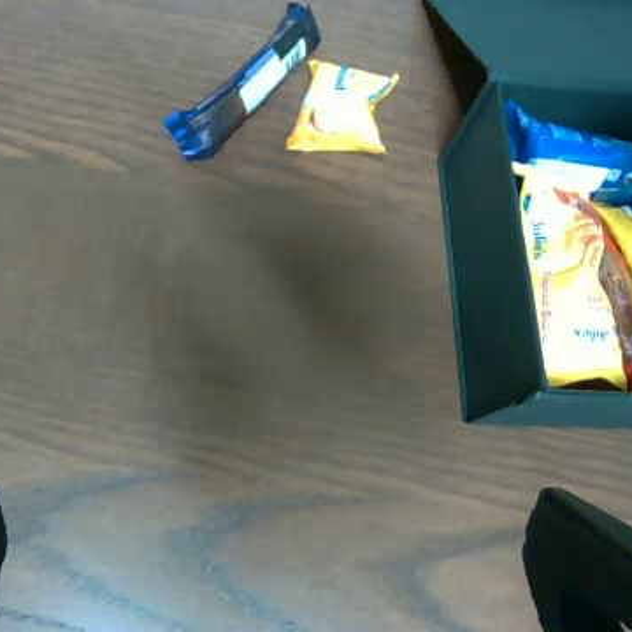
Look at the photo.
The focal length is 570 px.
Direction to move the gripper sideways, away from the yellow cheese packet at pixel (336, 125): left.
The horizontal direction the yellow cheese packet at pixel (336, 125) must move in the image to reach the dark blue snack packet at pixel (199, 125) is left.
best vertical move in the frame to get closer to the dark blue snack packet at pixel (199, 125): up
